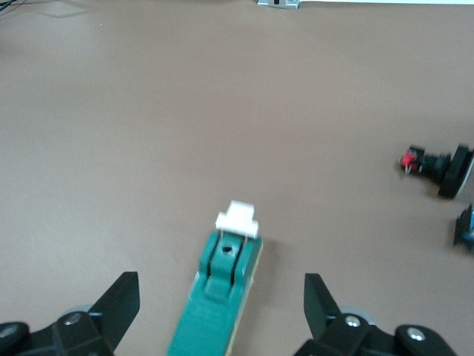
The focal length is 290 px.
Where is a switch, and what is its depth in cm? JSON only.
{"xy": [222, 304], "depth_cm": 23.6}
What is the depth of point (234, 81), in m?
0.447
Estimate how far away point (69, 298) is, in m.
0.282
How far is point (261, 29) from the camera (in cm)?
52.6
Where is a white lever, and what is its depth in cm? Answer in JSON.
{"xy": [238, 219], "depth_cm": 25.9}
